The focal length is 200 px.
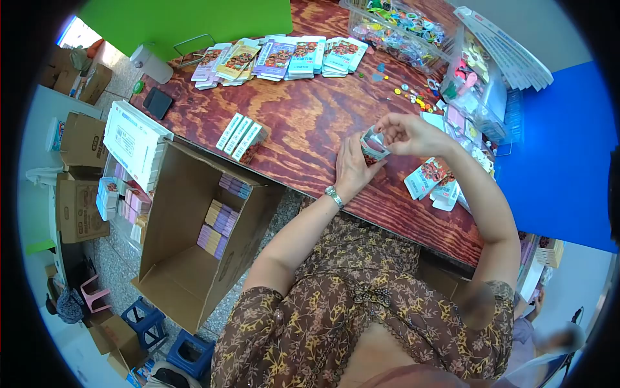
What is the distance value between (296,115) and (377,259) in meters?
0.391

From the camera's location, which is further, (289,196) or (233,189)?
(289,196)

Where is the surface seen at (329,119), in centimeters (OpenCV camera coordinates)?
(1.7, -18.9, 46.8)

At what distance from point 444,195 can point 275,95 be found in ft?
1.670

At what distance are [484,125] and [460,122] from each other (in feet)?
0.315

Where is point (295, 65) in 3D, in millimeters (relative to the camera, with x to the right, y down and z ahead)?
(-71, -339, 435)

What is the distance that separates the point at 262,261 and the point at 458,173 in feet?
1.195

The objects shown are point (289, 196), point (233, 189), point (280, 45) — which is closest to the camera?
point (280, 45)

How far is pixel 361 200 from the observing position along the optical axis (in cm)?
47.3

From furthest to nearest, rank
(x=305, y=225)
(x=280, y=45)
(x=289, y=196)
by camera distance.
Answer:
(x=289, y=196) → (x=280, y=45) → (x=305, y=225)

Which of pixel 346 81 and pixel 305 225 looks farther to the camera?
pixel 346 81

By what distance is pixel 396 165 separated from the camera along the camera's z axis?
19.02 inches

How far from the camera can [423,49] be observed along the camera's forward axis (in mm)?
440

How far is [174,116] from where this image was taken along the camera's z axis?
450mm

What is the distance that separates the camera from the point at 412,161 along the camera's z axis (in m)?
0.484

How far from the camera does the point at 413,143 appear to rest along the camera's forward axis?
0.289m

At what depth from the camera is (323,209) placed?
1.267 feet

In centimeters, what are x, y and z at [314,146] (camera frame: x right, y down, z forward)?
(-1.9, -12.1, 47.0)

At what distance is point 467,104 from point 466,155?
38.3cm

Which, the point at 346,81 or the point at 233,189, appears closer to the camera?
the point at 346,81

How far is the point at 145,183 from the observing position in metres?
0.428

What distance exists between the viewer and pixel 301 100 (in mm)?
466

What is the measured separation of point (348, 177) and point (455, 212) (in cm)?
36.3
